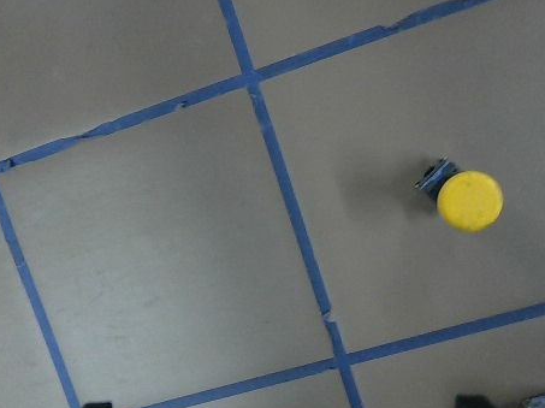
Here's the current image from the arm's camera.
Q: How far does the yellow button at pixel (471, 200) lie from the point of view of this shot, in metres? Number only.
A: 0.348
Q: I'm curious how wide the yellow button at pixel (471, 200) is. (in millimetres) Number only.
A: 37
